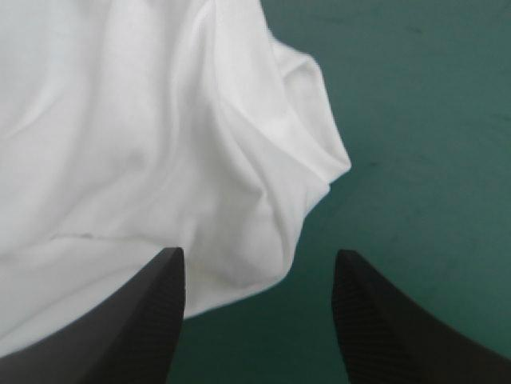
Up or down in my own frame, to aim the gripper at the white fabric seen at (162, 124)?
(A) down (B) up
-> (B)
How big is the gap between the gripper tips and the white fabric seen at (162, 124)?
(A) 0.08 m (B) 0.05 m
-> (A)
